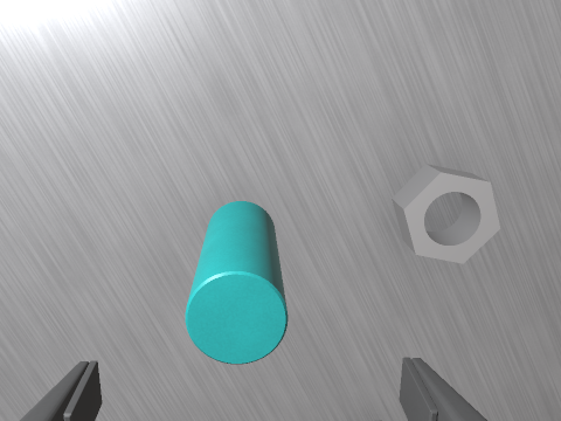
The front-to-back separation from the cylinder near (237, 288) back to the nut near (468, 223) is 3 in.
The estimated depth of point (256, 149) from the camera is 9 in.
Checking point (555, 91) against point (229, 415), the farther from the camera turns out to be point (229, 415).
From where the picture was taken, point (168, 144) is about 9 in away.
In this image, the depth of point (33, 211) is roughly 10 in.
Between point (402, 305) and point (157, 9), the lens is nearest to point (157, 9).
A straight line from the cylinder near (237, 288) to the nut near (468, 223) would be 5 in long.
